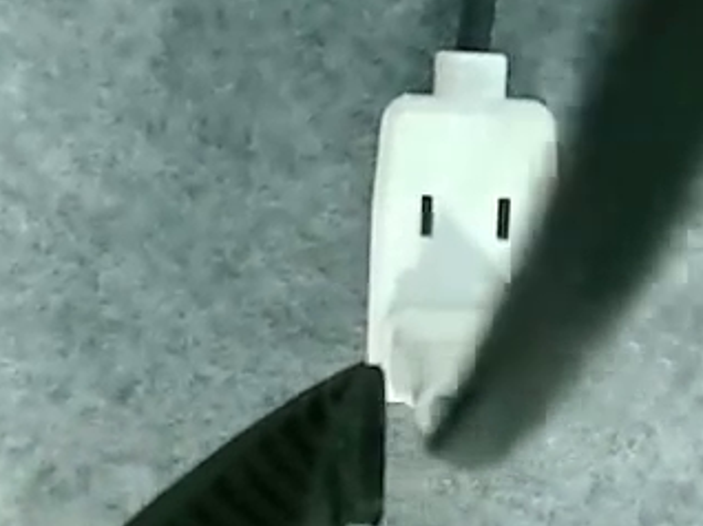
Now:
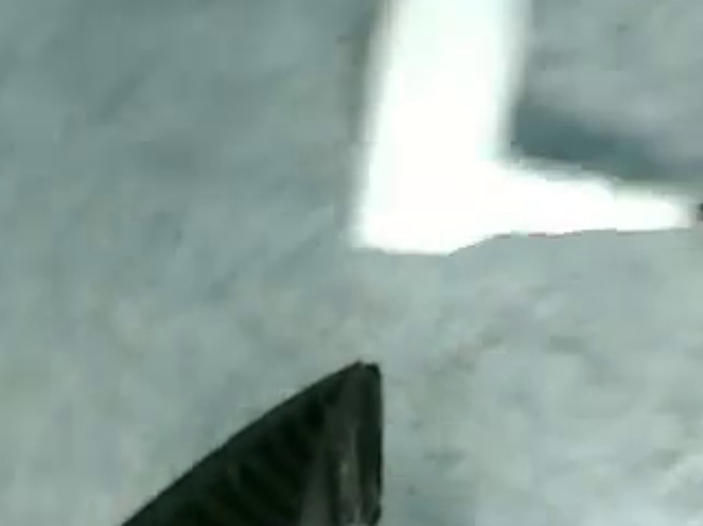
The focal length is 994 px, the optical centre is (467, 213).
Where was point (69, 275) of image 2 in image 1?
[182, 448]
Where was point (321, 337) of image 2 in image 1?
[461, 514]
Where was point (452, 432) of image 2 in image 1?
out of view
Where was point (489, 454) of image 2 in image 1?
out of view
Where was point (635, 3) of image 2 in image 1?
out of view
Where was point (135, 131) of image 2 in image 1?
[255, 289]
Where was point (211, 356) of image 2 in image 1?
out of view
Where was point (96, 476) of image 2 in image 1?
out of view
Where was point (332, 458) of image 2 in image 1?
on the gripper
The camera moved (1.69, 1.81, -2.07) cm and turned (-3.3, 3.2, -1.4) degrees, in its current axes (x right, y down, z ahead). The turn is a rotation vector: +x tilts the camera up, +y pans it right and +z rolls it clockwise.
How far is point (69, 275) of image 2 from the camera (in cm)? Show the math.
Match in image 1: (182, 448)
Lens distortion: small
Corrected for the turn = (182, 448) rotated by (3.3, -3.2, 1.4) degrees = (120, 384)
Parallax in y = 384 - 275 = 109 px
Pixels from centre = 384 - 213 = 171 px
Depth = (focal length * move down - pixels from centre * move ahead) / parallax = (994 * 1.81 - 171 * (-2.07)) / 109 = (1799.14 - (-353.97)) / 109 = 2153.11 / 109 = 19.8 cm
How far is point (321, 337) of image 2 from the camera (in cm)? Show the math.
Match in image 1: (461, 514)
Lens distortion: small
Corrected for the turn = (461, 514) rotated by (3.3, -3.2, 1.4) degrees = (399, 452)
Parallax in y = 452 - 337 = 115 px
Pixels from centre = 452 - 213 = 239 px
Depth = (focal length * move down - pixels from centre * move ahead) / parallax = (994 * 1.81 - 239 * (-2.07)) / 115 = (1799.14 - (-494.73)) / 115 = 2293.87 / 115 = 19.9 cm
